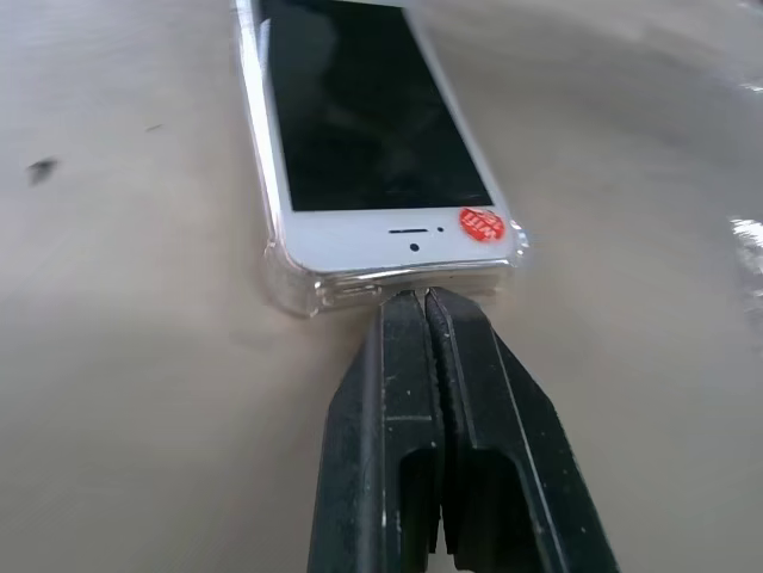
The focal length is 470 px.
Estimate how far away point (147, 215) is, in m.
0.105
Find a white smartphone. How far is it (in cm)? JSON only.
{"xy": [407, 188], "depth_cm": 11.5}
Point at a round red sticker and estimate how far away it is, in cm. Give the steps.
Position in the image: (483, 226)
Edges: (460, 223), (504, 228)
Apparent size = √((504 − 460)² + (228 − 223)²) = 44 px
True size ≈ 1.1 cm
Distance from the camera = focal length × true size ÷ apparent size = 470 × 1.1 ÷ 44 = 11.8 cm
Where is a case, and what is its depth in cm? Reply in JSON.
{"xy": [305, 293], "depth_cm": 9.8}
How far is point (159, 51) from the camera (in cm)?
13.4
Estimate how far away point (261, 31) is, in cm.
12.9
